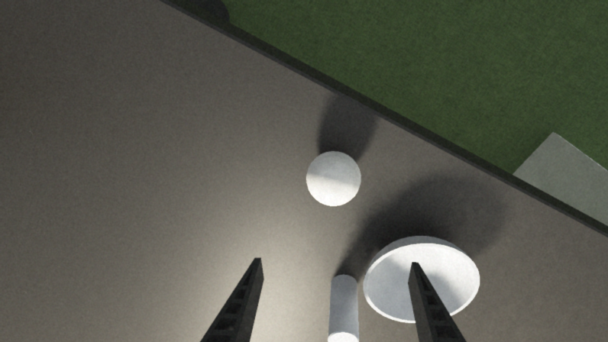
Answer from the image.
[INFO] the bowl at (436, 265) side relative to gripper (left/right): Right.
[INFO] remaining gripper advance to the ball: 0.084 m.
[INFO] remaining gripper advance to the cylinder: 0.073 m.
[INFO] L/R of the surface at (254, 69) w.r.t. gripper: Left.
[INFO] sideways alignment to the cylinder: Right 0.009 m.
